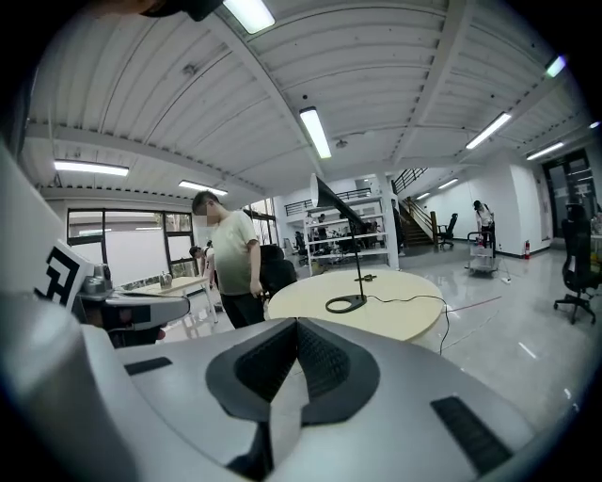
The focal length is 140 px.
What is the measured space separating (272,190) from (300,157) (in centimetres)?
165.6

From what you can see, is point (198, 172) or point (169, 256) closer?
point (198, 172)

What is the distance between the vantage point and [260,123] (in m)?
1.698

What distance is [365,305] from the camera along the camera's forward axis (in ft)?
2.040

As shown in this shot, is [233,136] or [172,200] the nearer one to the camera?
[233,136]

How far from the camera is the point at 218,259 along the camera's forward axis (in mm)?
1075

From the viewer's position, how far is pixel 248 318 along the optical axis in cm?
111.3

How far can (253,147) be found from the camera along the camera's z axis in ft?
7.311

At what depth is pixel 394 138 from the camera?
2.241 meters

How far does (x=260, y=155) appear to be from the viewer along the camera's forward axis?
2532mm

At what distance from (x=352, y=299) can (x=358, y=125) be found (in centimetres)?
279.9

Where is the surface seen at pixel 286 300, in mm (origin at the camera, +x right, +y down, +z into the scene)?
(-66, 337, 841)

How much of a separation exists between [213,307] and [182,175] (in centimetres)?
277.8

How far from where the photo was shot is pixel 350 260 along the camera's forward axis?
4.092 m

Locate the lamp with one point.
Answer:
(356,246)

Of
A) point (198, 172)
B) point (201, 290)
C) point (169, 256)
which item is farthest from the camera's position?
point (201, 290)

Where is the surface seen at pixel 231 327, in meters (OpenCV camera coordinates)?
(-1.009, 1.257, 1.921)

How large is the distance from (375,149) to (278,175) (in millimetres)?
2497
